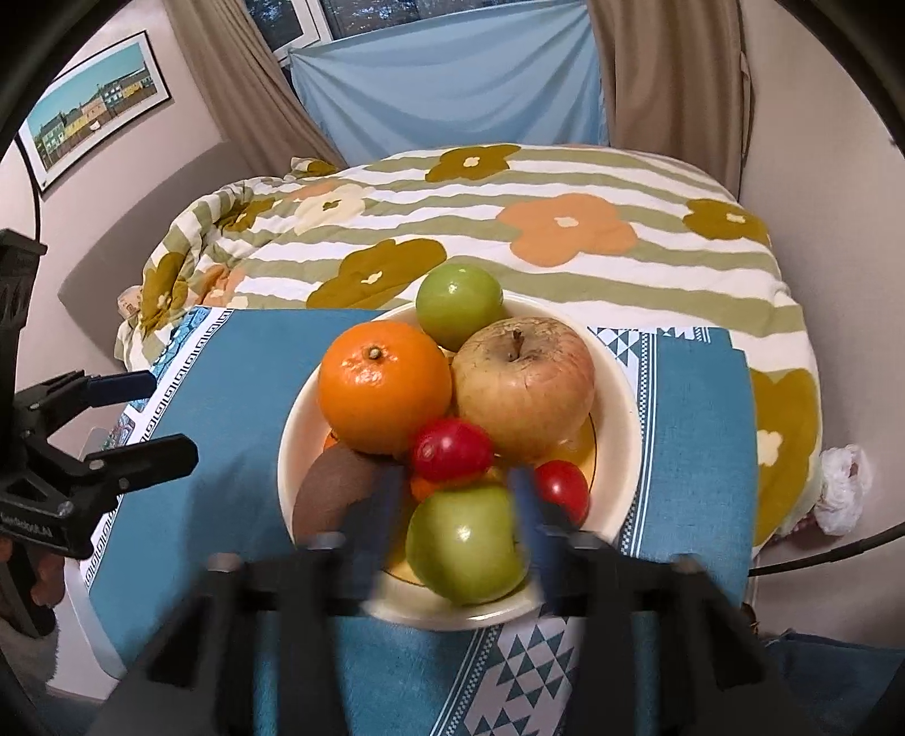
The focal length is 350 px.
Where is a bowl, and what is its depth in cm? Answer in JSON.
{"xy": [397, 602], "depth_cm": 13.3}
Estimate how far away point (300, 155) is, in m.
1.330
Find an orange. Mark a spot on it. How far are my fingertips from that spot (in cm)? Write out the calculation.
Where the fingertips would meet: pixel (456, 483), depth ≈ 12.9 cm
Orange: pixel (384, 381), depth ≈ 13.2 cm
Forward = object depth - fingertip depth = 13.2 - 12.9 = 0.3 cm
Right of the fingertips ≈ -2.7 cm
Down from the fingertips ≈ -3.9 cm
Straight-line distance = √(forward² + right² + down²) = √(0.3² + (-2.7)² + (-3.9)²) = 4.8 cm
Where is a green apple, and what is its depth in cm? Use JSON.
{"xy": [463, 553], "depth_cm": 12.0}
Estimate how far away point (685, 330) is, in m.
0.217
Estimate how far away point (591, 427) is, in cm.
18.3
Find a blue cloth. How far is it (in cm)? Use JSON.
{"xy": [453, 683], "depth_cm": 12.6}
